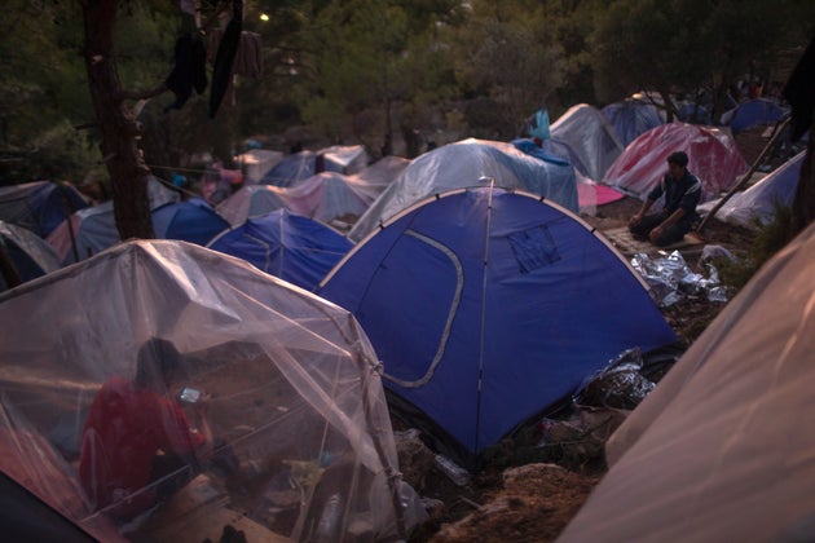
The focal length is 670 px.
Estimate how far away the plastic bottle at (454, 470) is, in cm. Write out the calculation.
Edges: (434, 458), (469, 483)
Actual size: about 30.1 cm
Size in the image = sqrt((469 - 434)^2 + (483 - 458)^2) = 43 px
Depth = focal length * actual size / size in the image = 670 * 30.1 / 43 = 469.0 cm
